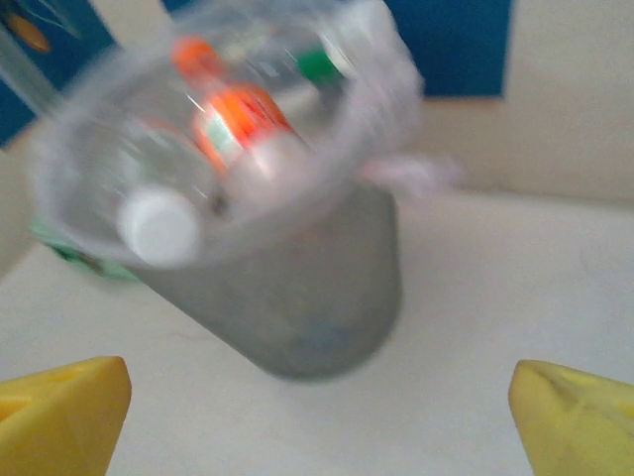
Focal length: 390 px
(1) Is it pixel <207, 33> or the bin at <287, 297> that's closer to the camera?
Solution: The bin at <287, 297>.
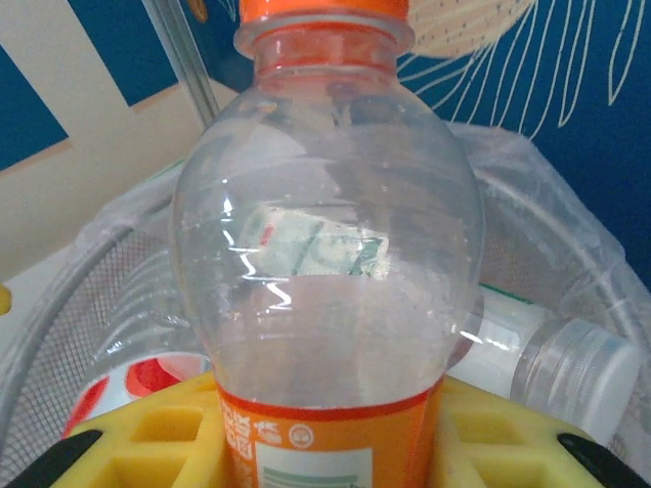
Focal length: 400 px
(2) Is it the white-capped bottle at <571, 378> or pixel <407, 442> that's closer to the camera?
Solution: Pixel <407, 442>.
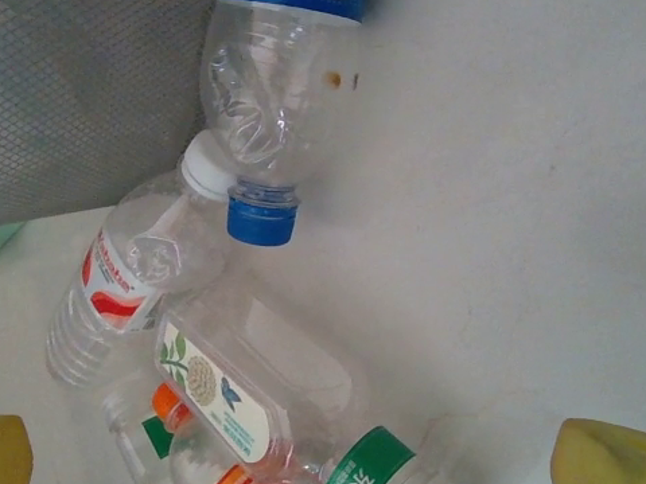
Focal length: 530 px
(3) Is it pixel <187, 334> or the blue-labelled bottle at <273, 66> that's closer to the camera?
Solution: The blue-labelled bottle at <273, 66>.
